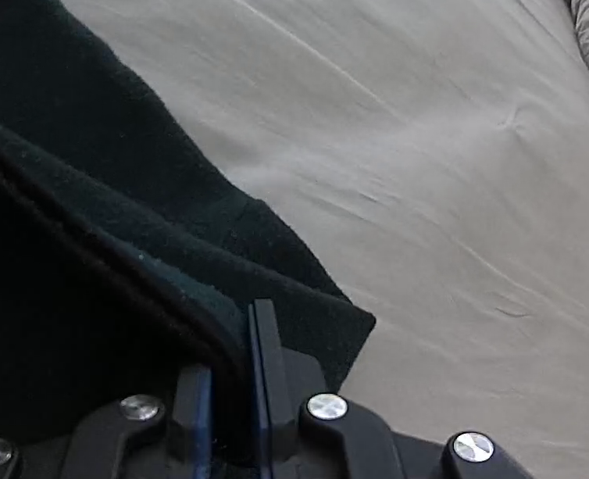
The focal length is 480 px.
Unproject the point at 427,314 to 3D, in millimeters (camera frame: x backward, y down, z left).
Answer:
(-223, 36, -64)

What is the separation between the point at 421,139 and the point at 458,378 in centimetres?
13.0

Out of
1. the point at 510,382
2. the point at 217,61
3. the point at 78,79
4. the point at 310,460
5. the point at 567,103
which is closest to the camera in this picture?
the point at 310,460

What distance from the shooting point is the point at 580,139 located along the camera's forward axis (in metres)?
0.443

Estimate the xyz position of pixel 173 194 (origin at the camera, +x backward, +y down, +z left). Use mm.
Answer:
(-151, -15, 39)

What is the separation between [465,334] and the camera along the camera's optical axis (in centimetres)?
23.8

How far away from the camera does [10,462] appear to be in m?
0.061

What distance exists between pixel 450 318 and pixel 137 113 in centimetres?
17.6

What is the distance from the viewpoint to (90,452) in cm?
6.6

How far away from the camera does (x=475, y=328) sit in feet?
0.802

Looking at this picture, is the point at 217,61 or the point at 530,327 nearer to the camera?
the point at 217,61

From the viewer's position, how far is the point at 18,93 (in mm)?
130

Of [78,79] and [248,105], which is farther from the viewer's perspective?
[248,105]

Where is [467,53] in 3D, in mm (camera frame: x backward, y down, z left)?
(-334, -138, -138)

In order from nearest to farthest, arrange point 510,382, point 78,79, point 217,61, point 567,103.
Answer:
1. point 78,79
2. point 217,61
3. point 510,382
4. point 567,103

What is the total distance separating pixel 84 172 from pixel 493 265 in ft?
0.757

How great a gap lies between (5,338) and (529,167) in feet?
1.157

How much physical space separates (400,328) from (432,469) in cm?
14.0

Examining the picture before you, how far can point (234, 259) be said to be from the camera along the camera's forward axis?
0.485 ft

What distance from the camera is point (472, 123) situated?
0.990 feet

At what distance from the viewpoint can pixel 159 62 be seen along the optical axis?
0.175 meters

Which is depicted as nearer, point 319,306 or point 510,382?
point 319,306

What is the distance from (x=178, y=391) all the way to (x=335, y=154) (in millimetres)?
151
